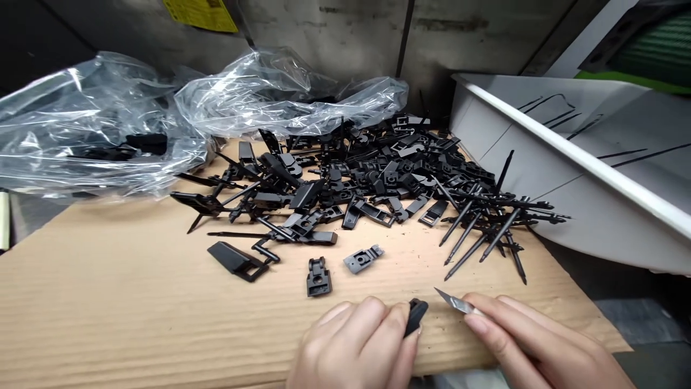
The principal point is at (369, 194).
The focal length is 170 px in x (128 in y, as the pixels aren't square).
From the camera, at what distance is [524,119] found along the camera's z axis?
19.1 centimetres

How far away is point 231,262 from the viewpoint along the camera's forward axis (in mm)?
159

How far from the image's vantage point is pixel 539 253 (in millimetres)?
192

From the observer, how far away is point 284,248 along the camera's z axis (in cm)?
18.8

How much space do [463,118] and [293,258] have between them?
412mm

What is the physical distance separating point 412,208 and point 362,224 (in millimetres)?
66

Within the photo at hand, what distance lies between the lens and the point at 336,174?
19.5 centimetres

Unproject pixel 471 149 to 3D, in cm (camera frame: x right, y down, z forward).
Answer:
(18.6, -10.8, 31.3)

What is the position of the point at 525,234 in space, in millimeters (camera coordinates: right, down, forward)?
(191, 66, 210)

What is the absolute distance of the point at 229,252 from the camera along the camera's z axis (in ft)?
0.537

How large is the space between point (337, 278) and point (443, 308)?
10.3cm

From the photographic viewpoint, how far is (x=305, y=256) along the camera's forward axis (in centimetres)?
18.3

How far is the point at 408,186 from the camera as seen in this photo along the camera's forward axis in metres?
0.216

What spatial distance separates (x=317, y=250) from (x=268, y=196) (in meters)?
0.093

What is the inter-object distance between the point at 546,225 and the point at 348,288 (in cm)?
22.7

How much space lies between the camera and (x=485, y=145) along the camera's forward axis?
0.279 m

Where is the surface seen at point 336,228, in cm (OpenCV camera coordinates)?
(-3.9, 5.4, 20.6)
